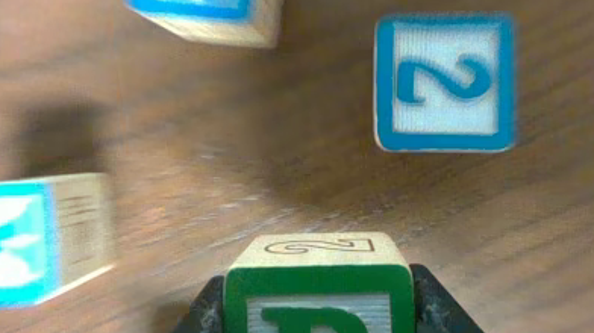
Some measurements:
Tell me the distance between the camera and the spot at pixel 288,317. Reply in plain English. Answer: I'd estimate 7.9 centimeters.
Range to the spot at pixel 82,152? Reply in plain English. Answer: Maybe 15.5 centimeters.
I need the actual distance from the spot at pixel 450,239 to the spot at pixel 82,152, not the on-screen one. Reply in plain English. Answer: Close to 11.5 centimeters.
When you look at this photo, can you tell me which of the two, the spot at pixel 34,133 or the spot at pixel 581,168, is positioned farther away from the camera that took it? Reply in plain English. Answer: It would be the spot at pixel 34,133.
Could you estimate how far the spot at pixel 450,239 is from the camera? Reply in plain English. Answer: Approximately 14.1 centimeters.
How far from the spot at pixel 320,79 is the spot at pixel 581,168? Reply in plain English. Answer: About 7.7 centimeters, straight-line.
How far away from the viewer does the spot at pixel 65,117 sit? Reply in plain English. Answer: Looks like 15.5 centimeters.
